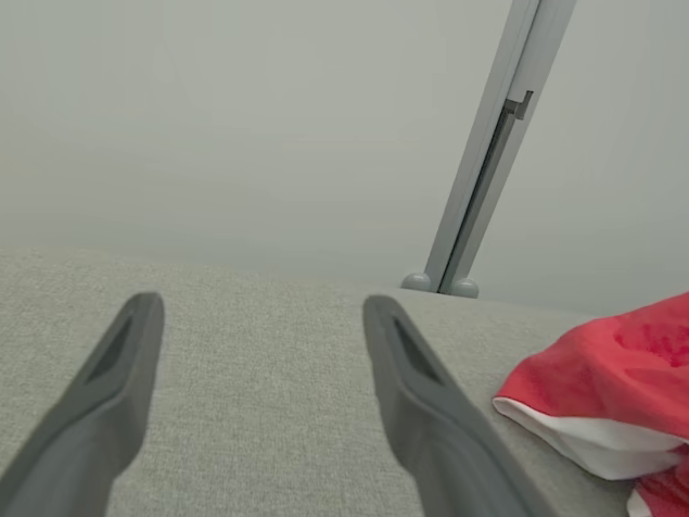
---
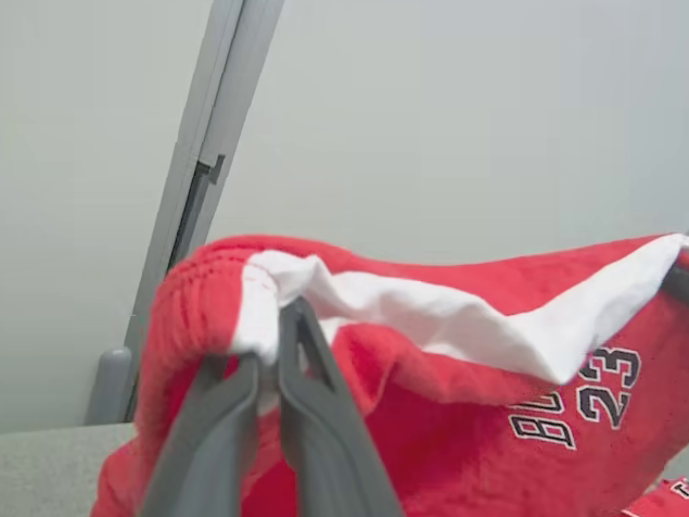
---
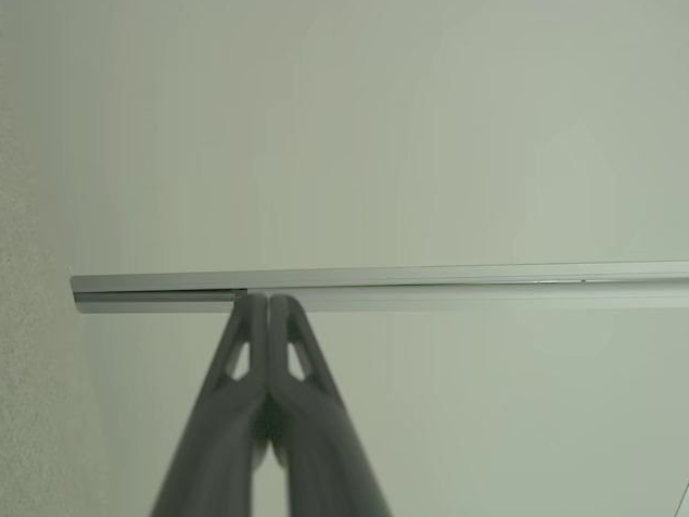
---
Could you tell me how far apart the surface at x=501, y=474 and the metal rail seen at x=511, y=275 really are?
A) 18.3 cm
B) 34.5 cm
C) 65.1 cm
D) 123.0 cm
B
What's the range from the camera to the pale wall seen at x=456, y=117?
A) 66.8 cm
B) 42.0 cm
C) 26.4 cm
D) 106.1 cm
A
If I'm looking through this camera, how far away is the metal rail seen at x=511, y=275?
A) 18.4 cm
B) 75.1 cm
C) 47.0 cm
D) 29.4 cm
B
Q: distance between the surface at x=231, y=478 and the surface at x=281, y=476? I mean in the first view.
2.4 cm.
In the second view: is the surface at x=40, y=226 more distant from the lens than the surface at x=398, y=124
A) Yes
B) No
B
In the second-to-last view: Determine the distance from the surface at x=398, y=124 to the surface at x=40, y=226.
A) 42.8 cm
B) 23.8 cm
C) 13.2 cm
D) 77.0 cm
A
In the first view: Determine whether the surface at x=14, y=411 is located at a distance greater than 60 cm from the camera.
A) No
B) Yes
A
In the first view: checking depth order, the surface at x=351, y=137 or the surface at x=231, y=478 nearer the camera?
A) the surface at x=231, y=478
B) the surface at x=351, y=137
A
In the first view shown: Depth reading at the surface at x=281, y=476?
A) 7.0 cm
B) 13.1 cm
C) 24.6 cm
C
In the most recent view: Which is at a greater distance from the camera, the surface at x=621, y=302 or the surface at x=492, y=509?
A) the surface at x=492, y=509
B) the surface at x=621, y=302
A
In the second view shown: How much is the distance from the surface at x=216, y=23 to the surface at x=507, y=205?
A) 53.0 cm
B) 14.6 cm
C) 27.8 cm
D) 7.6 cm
A
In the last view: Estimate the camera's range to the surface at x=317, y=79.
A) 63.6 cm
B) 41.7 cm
A
